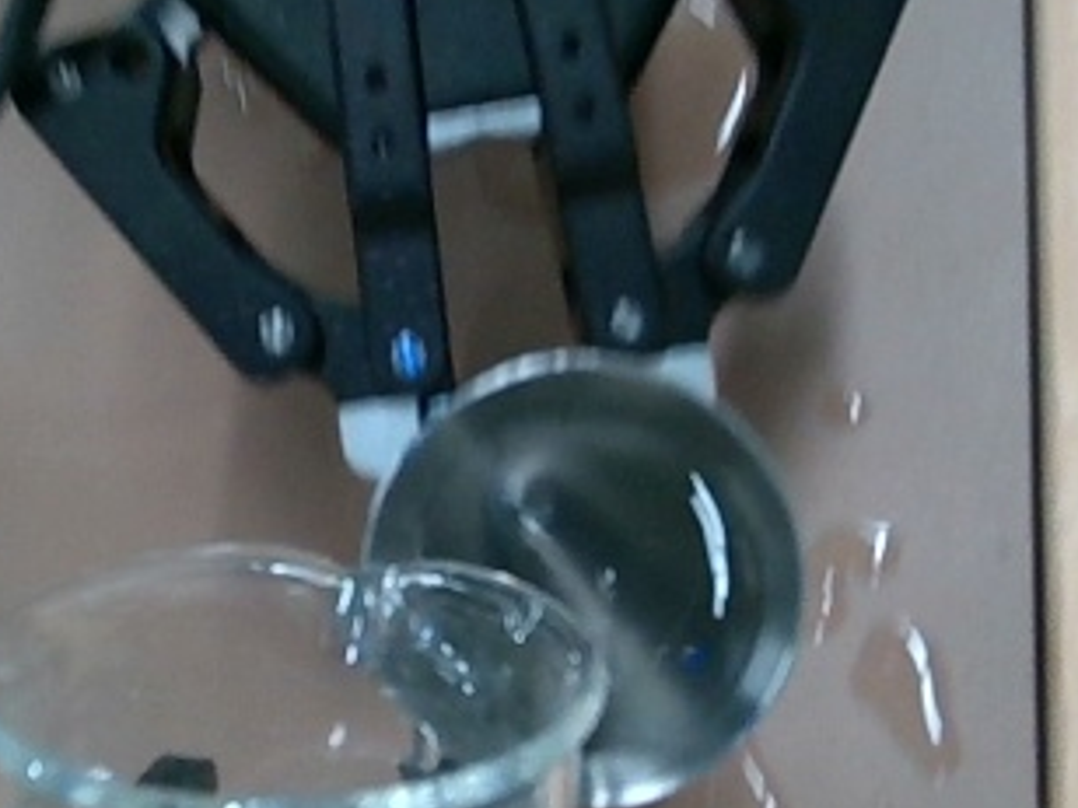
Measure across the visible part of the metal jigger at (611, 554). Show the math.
True span ≈ 4.9 cm
Endpoints: (461, 388), (759, 718)
Span in pixels = √((759 − 461)² + (718 − 388)²) = 445 px
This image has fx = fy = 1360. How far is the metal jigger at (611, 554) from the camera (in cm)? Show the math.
Depth = focal length × true span / span in pixels = 1360 × 4.9 / 445 = 15.0 cm
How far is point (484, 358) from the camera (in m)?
0.303
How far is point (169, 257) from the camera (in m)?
0.182
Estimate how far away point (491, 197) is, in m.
0.314
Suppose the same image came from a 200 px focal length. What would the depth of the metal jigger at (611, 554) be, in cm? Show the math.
Depth = focal length × true span / span in pixels = 200 × 4.9 / 445 = 2.2 cm
